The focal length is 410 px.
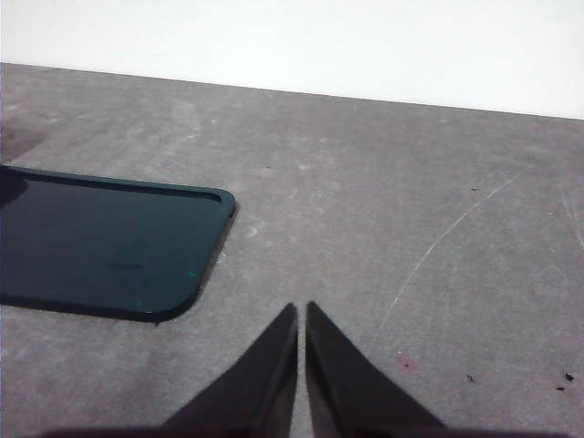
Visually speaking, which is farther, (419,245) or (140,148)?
(140,148)

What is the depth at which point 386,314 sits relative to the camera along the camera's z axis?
0.283 metres

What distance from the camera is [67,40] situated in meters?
0.692

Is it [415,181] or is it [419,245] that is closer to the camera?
[419,245]

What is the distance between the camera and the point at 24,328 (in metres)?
0.253

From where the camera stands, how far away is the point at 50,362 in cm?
23.5

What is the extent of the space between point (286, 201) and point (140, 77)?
463 millimetres

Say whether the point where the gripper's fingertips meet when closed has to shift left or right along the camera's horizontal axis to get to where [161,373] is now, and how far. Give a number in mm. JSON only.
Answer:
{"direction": "left", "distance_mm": 79}

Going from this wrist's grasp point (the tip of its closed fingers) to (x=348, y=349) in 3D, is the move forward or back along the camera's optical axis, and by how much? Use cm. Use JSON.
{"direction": "back", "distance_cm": 3.2}

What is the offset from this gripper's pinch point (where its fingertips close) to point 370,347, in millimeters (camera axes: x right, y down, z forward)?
(44, 52, 135)

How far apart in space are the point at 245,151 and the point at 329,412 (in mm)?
431

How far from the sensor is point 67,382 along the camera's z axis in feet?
0.739

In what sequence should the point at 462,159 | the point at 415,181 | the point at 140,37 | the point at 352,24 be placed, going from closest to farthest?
1. the point at 415,181
2. the point at 462,159
3. the point at 352,24
4. the point at 140,37

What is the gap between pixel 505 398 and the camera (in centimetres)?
23.3

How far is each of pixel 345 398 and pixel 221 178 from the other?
1.235ft

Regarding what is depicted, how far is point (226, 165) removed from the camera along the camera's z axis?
1.500 feet

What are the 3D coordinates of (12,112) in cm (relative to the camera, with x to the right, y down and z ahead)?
(-37.8, -13.9, 54.3)

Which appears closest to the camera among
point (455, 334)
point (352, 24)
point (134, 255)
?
point (455, 334)

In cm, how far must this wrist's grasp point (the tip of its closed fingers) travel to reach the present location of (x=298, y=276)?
18.8

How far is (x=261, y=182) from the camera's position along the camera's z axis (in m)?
0.428

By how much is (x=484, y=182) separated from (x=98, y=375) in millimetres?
413

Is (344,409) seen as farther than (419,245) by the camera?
No

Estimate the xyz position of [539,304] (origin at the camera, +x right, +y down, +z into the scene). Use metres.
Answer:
(0.175, 0.063, 0.301)

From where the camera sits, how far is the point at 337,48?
2.127 feet

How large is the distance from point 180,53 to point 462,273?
0.577 m

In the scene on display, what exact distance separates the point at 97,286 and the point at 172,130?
29.3 cm

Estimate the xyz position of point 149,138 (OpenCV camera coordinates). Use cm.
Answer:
(-18.3, -9.7, 50.3)
